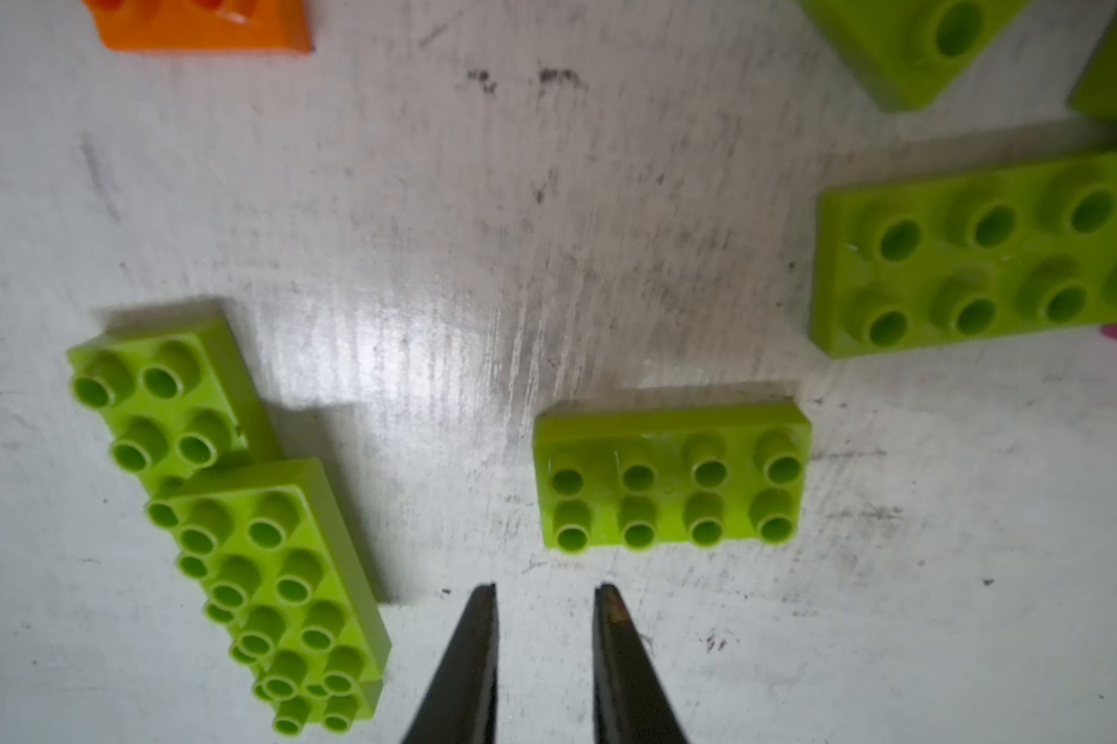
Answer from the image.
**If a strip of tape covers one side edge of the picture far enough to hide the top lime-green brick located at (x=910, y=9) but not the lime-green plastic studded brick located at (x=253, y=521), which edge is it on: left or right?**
Right

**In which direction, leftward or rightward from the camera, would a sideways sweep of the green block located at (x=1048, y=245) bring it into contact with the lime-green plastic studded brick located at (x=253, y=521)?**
Leftward

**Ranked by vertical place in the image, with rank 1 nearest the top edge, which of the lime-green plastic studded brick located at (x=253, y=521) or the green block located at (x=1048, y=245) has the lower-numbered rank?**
The green block

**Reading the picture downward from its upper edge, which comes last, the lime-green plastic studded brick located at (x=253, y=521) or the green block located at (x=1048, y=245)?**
The lime-green plastic studded brick

